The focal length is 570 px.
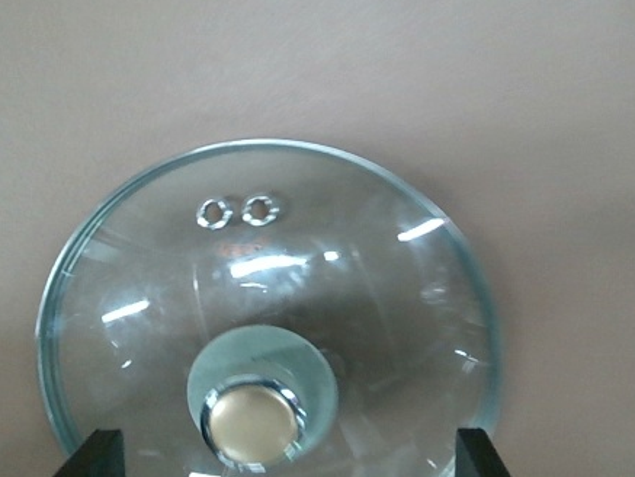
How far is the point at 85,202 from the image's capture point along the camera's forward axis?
27.8 centimetres

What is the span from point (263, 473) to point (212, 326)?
0.087 meters

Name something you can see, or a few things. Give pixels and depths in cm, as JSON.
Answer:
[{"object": "tan knob", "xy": [253, 423], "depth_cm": 24.0}]

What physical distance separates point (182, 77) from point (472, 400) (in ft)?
0.714

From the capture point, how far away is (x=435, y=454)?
0.986 feet

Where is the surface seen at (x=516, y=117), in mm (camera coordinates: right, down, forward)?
(95, -58, 265)

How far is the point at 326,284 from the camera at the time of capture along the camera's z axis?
28.3cm

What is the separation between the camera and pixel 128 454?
30.5 centimetres

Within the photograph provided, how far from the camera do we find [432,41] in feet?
0.849

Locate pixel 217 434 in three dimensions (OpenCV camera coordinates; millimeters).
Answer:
(-43, 84, 244)

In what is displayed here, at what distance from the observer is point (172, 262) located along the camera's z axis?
28.2cm

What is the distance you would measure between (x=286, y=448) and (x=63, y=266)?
142mm

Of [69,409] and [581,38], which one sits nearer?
[581,38]

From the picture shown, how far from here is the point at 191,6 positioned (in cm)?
25.8

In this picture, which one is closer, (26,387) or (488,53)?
(488,53)

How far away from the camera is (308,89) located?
0.867 feet

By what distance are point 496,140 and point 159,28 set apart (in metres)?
0.167

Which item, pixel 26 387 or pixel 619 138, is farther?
pixel 26 387
